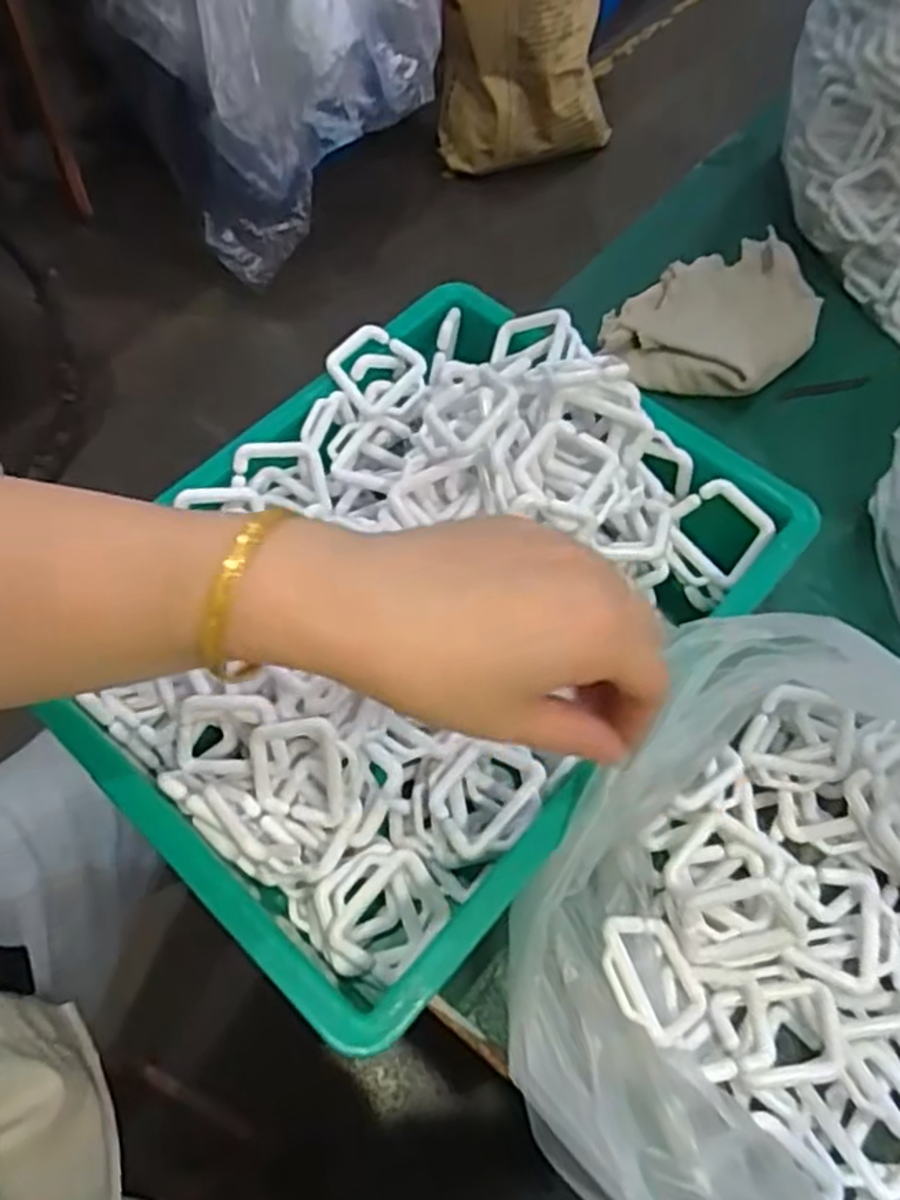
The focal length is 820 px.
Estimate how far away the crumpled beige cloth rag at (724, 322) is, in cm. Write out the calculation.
Opposite edges: (631, 380), (794, 253)
Physical size ≈ 15.2 cm
Size in the image = √((794 − 631)² + (380 − 253)²) = 207 px
Depth = focal length × physical size / size in the image = 820 × 15.2 / 207 = 60.2 cm
